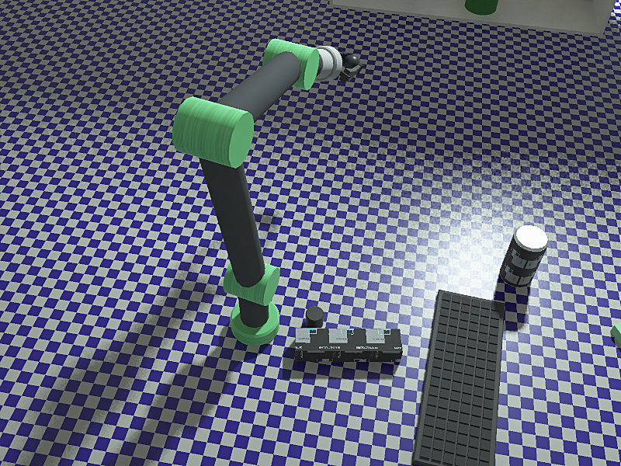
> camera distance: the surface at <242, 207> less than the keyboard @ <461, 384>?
Yes
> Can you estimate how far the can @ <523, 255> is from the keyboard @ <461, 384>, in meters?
Approximately 0.28m
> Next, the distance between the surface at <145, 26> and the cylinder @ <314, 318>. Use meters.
Approximately 1.15m
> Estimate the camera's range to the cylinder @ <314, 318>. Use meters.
Approximately 1.21m
